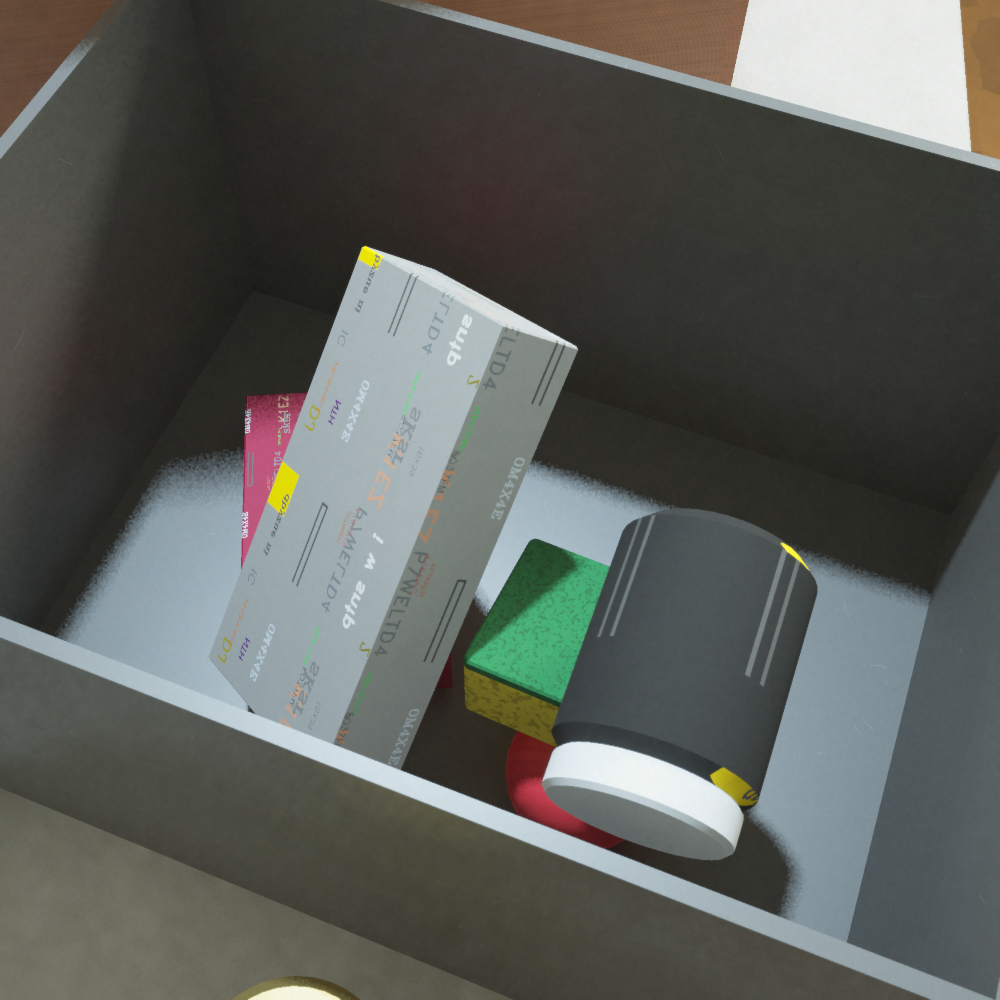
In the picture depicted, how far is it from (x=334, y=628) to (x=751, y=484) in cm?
26.6

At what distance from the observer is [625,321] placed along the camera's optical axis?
624mm

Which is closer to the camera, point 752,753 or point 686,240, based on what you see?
point 752,753

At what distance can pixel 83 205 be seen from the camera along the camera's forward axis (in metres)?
0.532

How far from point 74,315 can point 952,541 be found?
414 millimetres

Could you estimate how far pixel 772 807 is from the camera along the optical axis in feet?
1.884

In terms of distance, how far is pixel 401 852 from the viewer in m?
0.405

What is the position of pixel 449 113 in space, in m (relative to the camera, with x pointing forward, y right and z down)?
(0.555, -0.022, -0.165)

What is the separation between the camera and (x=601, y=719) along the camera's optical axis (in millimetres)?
417

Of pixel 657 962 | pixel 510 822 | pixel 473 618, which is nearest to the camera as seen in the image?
pixel 510 822

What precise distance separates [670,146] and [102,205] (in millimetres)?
237

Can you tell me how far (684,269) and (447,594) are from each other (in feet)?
0.657

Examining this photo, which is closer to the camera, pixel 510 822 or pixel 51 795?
pixel 510 822

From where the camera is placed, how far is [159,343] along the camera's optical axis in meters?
0.635

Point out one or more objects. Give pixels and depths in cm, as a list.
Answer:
- jar (681, 682): 41.5 cm

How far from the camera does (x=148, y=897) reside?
553mm

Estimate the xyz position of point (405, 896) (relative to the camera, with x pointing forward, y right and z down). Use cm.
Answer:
(45.3, -3.3, 13.8)

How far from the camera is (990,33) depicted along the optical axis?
2.144m
